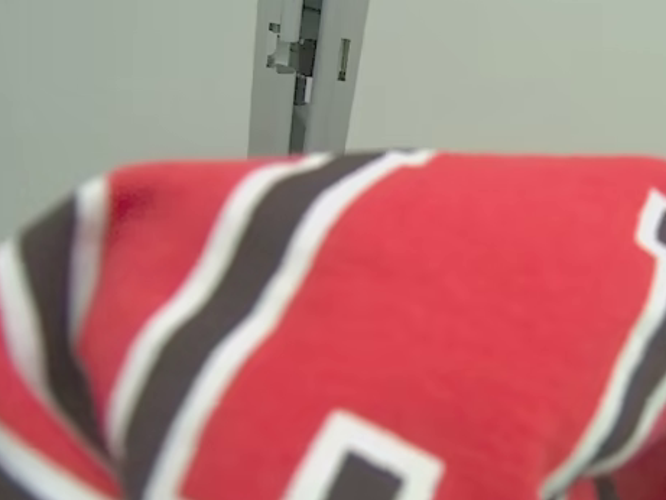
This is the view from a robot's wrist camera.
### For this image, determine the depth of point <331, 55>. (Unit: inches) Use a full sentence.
Relative to the camera, point <331, 55> sits at a depth of 25.1in.

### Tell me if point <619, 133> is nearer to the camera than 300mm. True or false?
false

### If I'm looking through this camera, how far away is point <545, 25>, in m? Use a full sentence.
Point <545, 25> sits 0.632m from the camera.

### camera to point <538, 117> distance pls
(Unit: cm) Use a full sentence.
The distance between the lens and point <538, 117> is 67.5cm.

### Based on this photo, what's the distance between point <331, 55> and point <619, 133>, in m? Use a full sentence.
The distance from point <331, 55> to point <619, 133> is 0.295m.

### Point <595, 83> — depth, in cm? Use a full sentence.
The distance between the lens and point <595, 83> is 66.3cm.

